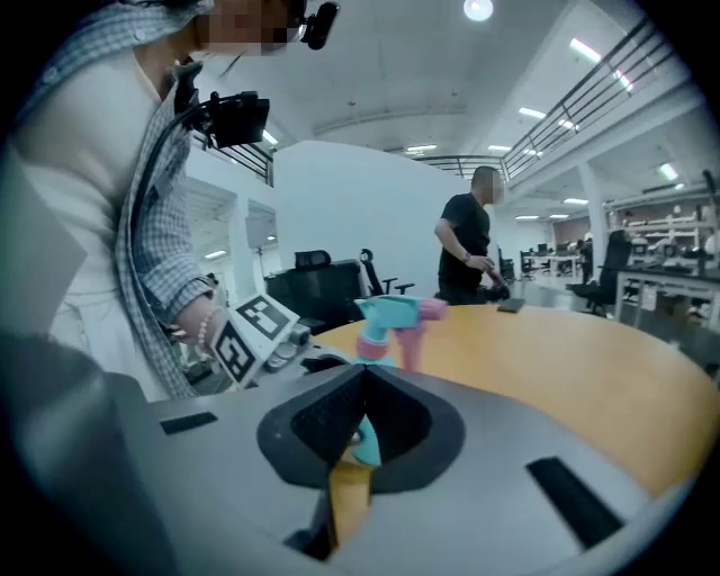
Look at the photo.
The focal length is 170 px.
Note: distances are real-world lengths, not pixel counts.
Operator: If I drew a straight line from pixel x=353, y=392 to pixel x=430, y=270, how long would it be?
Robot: approximately 2.82 m
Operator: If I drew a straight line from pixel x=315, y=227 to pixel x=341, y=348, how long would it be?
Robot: approximately 2.68 m
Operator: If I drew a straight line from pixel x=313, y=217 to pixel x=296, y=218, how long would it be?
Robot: approximately 0.33 m
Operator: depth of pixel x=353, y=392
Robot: approximately 0.09 m
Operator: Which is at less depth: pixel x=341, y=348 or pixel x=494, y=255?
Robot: pixel x=341, y=348
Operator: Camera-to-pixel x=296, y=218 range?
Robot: approximately 2.79 m
